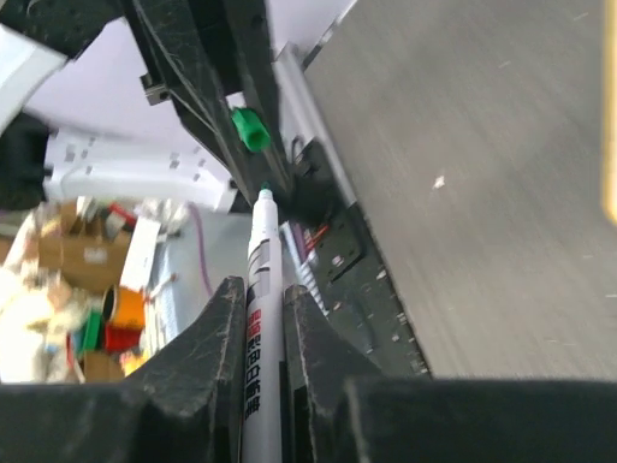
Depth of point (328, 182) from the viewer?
about 671 millimetres
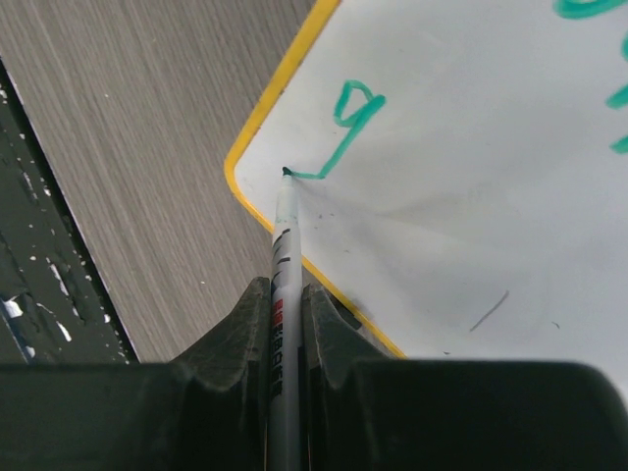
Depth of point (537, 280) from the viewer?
about 142 millimetres
